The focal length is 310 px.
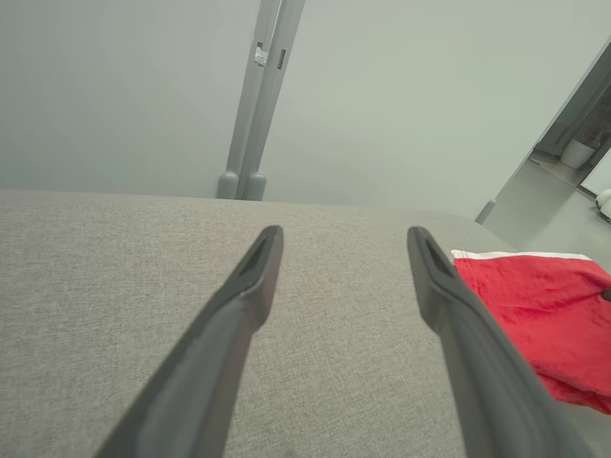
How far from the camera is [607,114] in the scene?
324.3 centimetres

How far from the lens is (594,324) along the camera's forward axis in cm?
25.6

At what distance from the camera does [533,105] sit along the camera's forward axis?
0.843m

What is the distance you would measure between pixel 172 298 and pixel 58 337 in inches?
2.50

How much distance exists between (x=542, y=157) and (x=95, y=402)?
16.462 feet

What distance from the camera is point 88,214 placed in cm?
27.1

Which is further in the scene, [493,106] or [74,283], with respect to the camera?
[493,106]

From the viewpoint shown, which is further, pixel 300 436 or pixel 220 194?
pixel 220 194

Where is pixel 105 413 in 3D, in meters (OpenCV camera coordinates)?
(-0.099, 0.092, 0.161)

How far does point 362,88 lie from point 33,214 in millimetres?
568

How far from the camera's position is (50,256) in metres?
0.224

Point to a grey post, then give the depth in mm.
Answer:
(250, 99), 557 mm

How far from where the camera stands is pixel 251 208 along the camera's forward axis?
36.2cm

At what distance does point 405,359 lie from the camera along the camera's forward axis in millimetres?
247

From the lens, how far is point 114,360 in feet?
0.593

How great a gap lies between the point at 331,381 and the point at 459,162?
864 mm

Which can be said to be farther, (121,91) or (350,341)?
(121,91)

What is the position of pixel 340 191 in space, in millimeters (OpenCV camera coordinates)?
(89, -96, 789)
